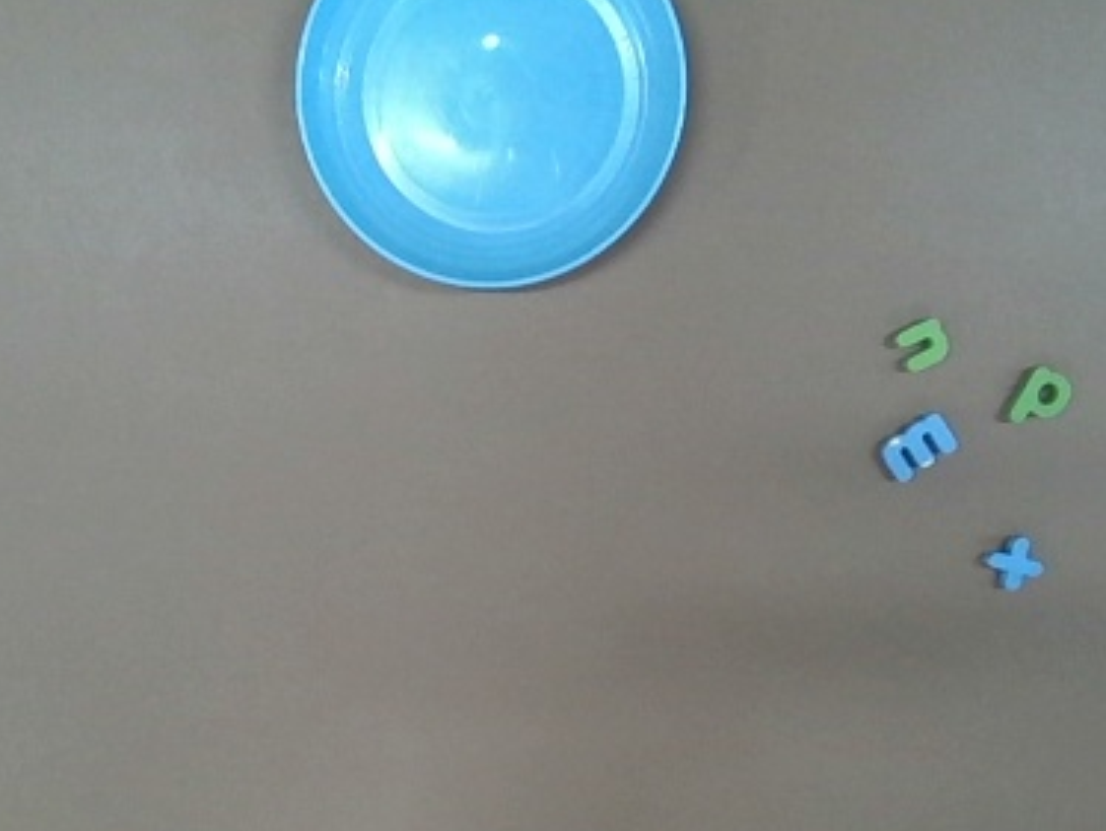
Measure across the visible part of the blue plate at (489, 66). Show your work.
True size ≈ 19.8 cm
Opposite edges: (297, 85), (684, 85)
Size in the image = 684 - 297 = 387 px
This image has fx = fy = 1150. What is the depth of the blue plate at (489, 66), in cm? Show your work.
Distance from the camera = focal length × true size / size in the image = 1150 × 19.8 / 387 = 58.8 cm
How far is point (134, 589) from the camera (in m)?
0.665
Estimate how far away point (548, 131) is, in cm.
60.4
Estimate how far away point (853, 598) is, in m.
0.643
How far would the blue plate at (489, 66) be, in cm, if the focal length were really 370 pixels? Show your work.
Distance from the camera = focal length × true size / size in the image = 370 × 19.8 / 387 = 18.9 cm
